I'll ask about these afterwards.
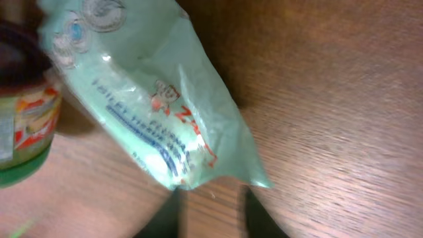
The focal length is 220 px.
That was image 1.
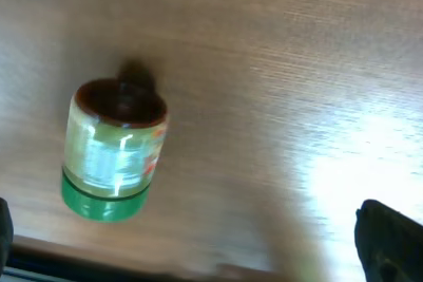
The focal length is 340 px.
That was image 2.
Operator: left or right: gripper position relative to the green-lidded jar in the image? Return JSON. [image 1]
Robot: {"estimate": "right"}
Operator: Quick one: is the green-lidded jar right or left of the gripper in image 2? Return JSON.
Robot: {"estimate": "left"}
